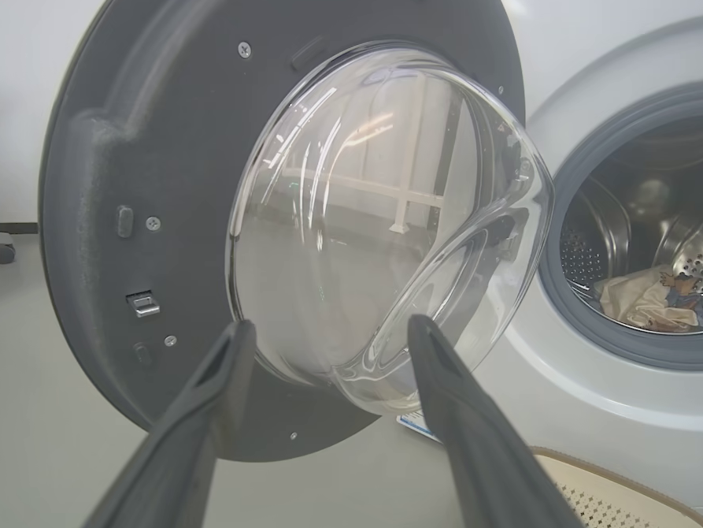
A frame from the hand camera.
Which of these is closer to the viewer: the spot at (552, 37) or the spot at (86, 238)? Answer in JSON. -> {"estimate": "spot at (86, 238)"}
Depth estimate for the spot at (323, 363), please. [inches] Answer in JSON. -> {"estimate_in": 10.4}
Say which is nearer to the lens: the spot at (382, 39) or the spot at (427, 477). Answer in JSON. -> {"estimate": "spot at (382, 39)"}
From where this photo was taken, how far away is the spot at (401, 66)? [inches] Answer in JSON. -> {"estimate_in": 9.7}
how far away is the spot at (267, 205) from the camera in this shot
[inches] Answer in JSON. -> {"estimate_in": 9.0}
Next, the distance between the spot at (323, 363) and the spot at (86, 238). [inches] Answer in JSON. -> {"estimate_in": 6.3}
